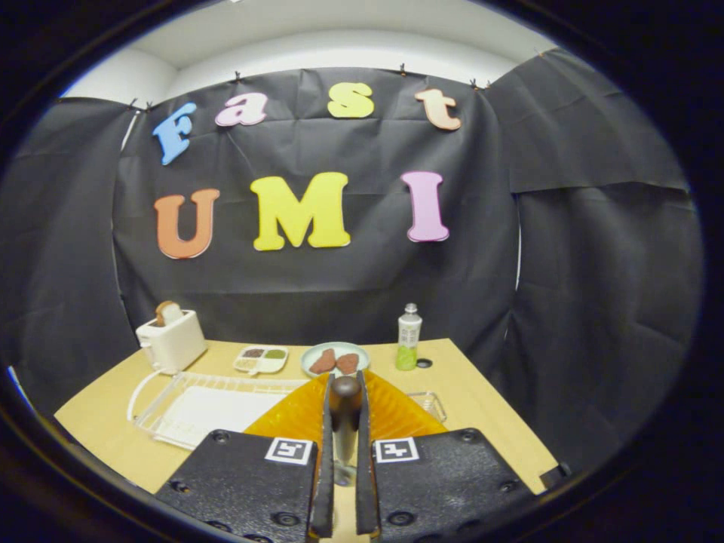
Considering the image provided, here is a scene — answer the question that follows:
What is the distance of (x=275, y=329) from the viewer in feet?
2.835

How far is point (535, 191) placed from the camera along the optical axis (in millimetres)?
725

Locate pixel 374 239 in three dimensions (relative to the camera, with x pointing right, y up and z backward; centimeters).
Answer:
(4.5, 13.1, -86.1)

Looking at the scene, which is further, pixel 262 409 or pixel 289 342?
pixel 289 342

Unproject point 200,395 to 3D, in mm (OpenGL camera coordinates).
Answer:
(-383, -340, -407)

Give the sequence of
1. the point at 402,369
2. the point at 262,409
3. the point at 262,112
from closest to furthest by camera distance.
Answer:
the point at 262,409 < the point at 402,369 < the point at 262,112

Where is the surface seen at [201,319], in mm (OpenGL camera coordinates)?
(-651, -221, -816)

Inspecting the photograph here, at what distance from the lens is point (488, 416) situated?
378 mm

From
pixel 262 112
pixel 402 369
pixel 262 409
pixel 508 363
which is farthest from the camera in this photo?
pixel 508 363

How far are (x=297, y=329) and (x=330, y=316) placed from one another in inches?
5.62

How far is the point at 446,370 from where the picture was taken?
61.0cm

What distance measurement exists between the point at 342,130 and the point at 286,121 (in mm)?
231

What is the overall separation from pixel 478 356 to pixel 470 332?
16.8 centimetres

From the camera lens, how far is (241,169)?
2.471 ft

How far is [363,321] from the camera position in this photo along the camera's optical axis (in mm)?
901

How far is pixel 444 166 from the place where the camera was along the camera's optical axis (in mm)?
831

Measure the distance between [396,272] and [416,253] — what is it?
113mm

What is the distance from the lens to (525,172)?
0.740 m

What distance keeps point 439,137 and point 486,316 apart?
0.895m

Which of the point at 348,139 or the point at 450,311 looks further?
the point at 450,311

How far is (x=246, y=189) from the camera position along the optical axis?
0.773 m

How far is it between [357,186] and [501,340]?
3.247 ft

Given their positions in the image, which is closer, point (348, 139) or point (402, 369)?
point (402, 369)
